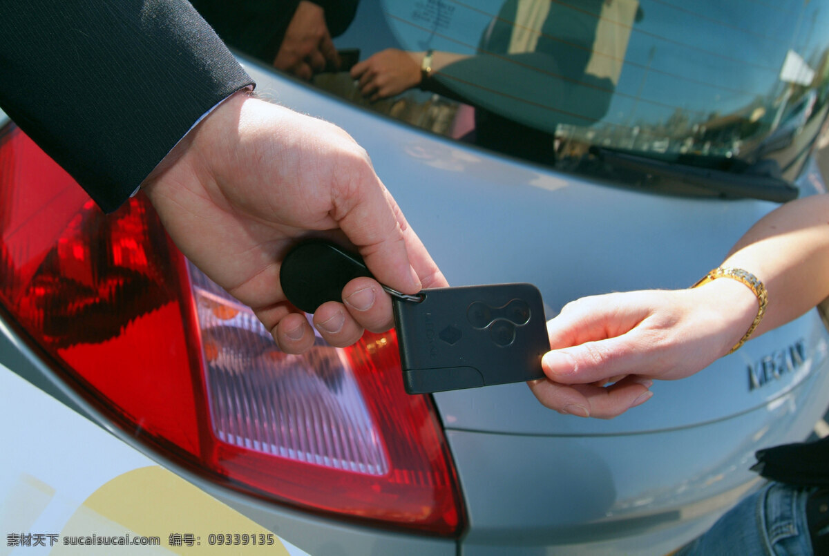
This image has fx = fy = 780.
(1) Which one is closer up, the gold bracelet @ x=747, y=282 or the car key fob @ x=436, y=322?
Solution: The car key fob is the nearer one.
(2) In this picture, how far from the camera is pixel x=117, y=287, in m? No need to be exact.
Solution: It's about 0.42 meters away.
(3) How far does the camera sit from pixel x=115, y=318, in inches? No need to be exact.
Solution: Estimated at 16 inches.
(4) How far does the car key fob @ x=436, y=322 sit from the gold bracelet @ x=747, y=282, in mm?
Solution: ~211 millimeters
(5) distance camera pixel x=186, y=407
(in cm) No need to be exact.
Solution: Looks like 41 centimeters.
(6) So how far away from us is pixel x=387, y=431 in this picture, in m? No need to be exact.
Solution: Roughly 0.44 meters.
